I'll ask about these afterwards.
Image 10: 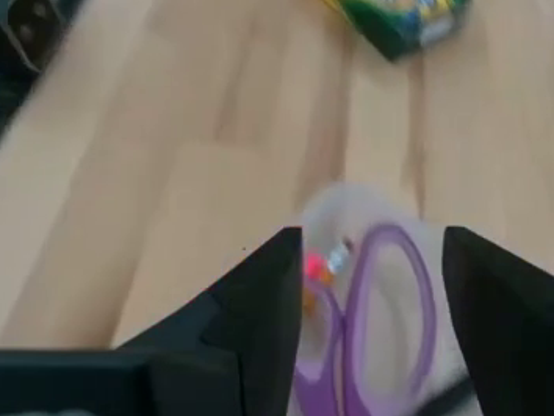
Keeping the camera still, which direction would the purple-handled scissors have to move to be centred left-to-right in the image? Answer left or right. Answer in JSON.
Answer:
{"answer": "left"}
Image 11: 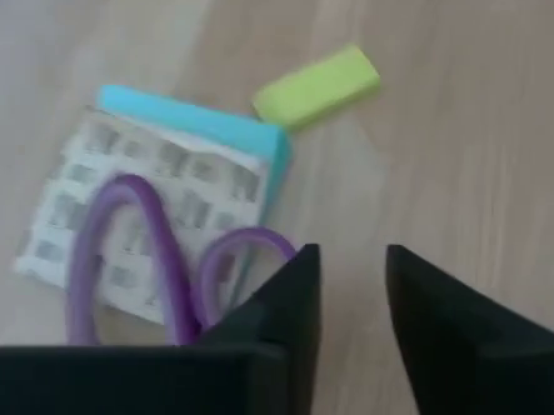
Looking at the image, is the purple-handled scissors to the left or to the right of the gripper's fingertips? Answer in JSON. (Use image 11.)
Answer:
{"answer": "left"}
